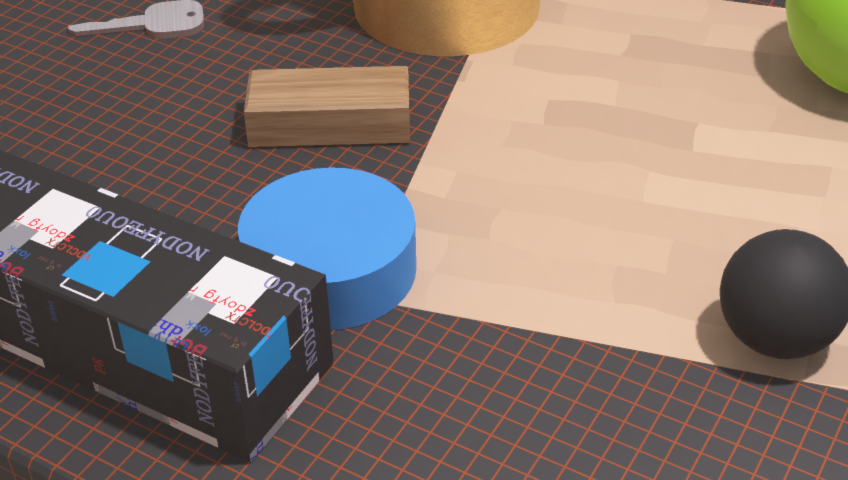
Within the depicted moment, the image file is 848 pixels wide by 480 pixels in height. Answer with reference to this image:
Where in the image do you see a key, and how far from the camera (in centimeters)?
(153, 21), 55.3 centimeters

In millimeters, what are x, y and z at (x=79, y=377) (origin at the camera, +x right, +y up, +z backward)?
(-106, -42, -397)

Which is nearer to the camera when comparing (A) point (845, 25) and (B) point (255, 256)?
(B) point (255, 256)

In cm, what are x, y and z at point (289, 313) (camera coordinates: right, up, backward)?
(-3.8, -2.1, -36.7)

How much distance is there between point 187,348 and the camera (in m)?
0.356

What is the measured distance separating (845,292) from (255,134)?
221 mm

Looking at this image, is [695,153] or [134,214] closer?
[134,214]

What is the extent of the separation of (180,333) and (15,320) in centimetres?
6.7

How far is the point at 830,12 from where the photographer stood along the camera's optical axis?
473 millimetres

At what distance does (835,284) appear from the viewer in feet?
1.246

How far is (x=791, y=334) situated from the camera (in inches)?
14.98

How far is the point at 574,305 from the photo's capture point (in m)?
0.423

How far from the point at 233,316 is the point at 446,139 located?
153 mm

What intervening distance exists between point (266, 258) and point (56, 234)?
6.6 centimetres

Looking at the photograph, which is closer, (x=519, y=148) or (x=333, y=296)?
(x=333, y=296)

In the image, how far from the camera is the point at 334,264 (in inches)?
16.08

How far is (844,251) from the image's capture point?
441 millimetres

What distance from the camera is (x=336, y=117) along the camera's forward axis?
48.0 centimetres

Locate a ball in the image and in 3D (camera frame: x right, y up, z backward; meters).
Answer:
[785, 294], at (0.106, -0.016, -0.378)
